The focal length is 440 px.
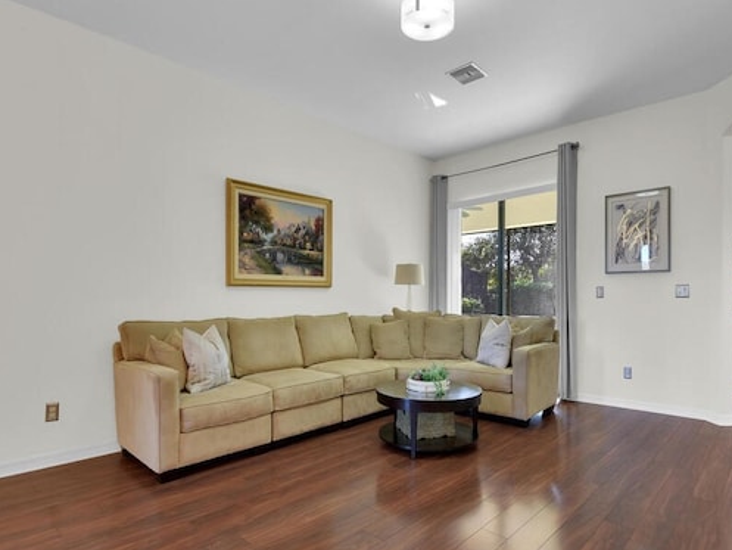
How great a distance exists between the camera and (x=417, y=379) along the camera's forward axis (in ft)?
10.2

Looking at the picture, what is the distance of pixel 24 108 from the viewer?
9.57 ft

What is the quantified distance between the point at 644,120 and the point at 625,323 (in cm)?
192

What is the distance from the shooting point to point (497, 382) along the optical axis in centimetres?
356

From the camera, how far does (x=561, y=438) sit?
10.3 ft

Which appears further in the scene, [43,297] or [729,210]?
[729,210]

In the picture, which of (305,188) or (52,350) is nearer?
(52,350)

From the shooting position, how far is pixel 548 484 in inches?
93.0

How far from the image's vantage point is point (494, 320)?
4.19 meters

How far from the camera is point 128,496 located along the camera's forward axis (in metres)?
2.39

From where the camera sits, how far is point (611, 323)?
4139mm

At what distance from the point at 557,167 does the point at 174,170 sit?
364 centimetres

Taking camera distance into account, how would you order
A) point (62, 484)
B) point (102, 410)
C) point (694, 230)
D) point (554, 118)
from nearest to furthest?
point (62, 484)
point (102, 410)
point (694, 230)
point (554, 118)

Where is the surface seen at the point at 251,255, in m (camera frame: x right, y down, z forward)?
(-0.99, -0.16, 3.94)

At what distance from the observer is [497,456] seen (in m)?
2.82

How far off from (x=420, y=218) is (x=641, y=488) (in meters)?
3.95

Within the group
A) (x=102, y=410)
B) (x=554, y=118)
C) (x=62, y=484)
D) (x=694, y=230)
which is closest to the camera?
(x=62, y=484)

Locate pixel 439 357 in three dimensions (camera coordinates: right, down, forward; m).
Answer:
(0.76, 0.85, 4.37)

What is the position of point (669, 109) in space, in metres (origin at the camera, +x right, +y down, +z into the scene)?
(2.75, -1.48, 3.86)

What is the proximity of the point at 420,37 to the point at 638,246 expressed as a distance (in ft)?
9.45

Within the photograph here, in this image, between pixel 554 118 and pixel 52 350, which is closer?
pixel 52 350

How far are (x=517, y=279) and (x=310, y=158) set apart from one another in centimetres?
280

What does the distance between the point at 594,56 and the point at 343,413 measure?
130 inches
